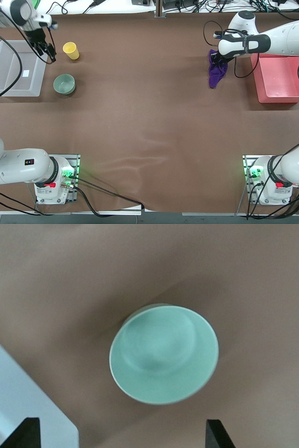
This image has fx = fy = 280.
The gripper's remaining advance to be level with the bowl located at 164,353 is 6.8 inches.
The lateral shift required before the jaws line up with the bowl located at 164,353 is 1.5 inches right.
